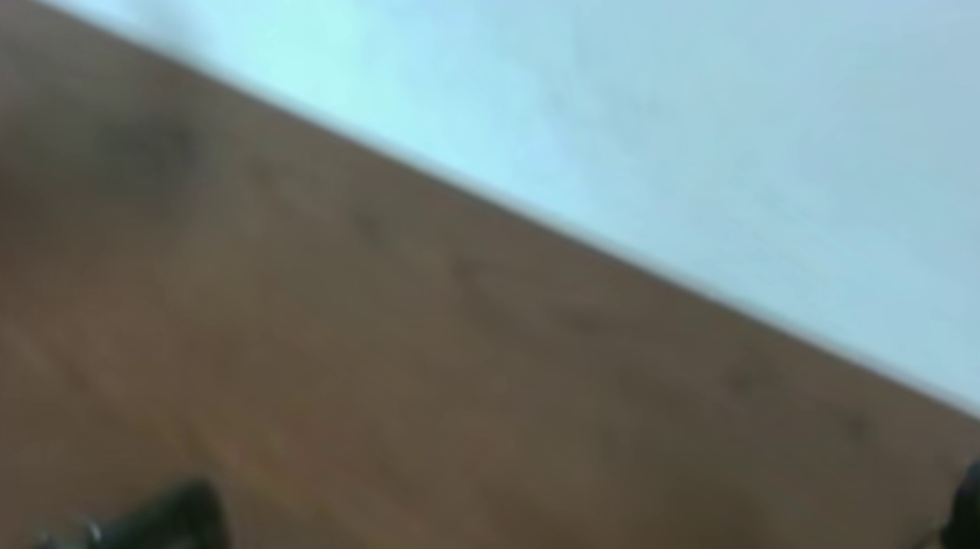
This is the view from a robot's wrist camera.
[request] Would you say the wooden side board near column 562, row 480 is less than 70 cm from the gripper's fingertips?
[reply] Yes
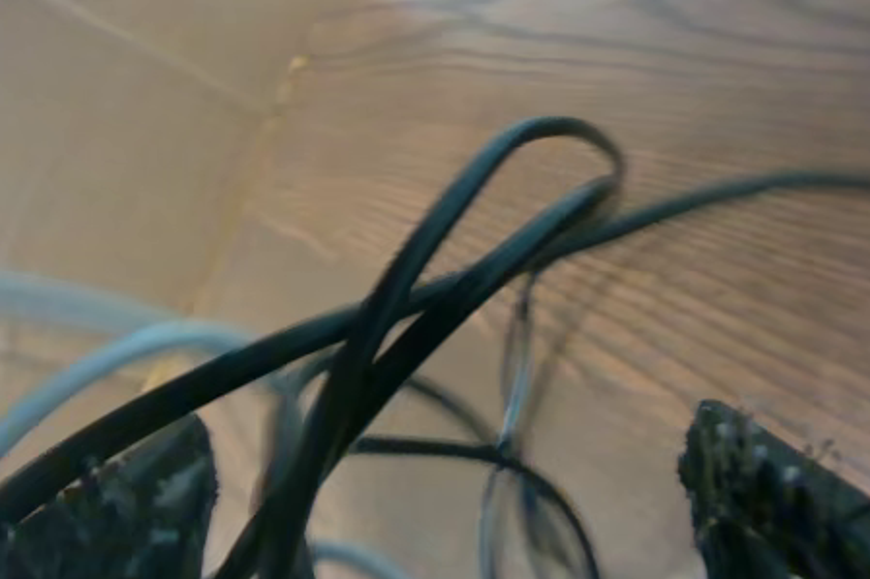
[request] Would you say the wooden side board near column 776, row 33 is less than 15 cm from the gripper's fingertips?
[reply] No
